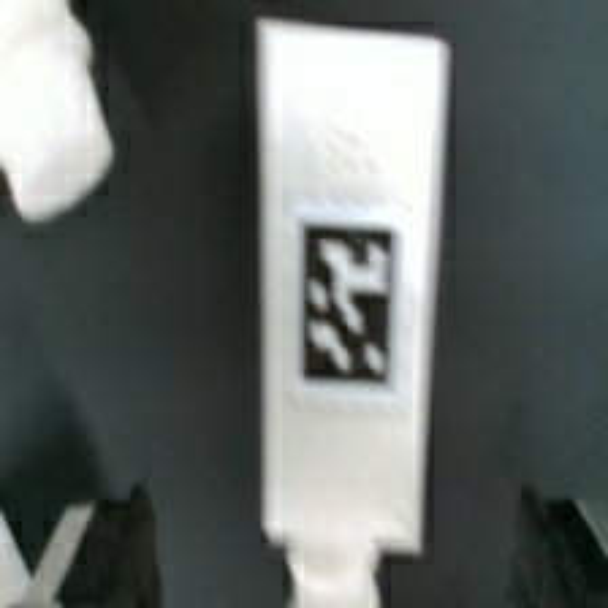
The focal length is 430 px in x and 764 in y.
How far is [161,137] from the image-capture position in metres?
0.125

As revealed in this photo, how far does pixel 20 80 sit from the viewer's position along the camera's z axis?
0.319 ft

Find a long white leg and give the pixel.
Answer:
(348, 272)

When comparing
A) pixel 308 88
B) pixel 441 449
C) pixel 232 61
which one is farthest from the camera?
pixel 441 449

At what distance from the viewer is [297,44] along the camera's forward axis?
0.088 m

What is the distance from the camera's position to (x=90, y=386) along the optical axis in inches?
5.45

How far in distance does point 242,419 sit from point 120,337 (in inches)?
1.62

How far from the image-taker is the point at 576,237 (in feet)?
0.441

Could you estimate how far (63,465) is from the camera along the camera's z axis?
143 millimetres

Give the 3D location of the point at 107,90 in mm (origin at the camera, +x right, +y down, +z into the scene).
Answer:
(-57, -33, 122)

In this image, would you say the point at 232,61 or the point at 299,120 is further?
the point at 232,61

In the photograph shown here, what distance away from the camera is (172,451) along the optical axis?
14.3 centimetres

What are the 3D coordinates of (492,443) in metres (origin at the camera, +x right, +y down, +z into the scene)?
(0.063, 0.028, 0.146)

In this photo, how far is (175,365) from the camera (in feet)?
0.452

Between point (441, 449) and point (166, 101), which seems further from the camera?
point (441, 449)

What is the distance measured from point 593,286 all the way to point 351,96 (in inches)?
3.82

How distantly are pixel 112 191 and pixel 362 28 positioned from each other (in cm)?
7.7
